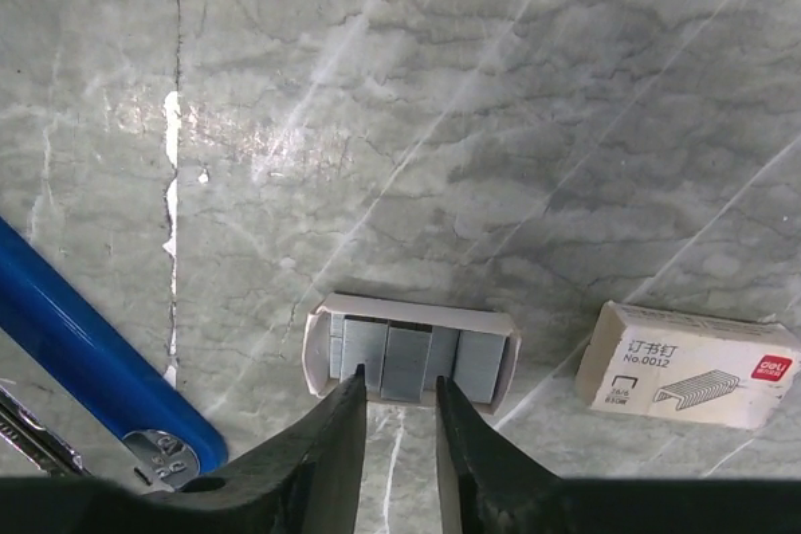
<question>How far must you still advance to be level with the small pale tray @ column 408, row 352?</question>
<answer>10 millimeters</answer>
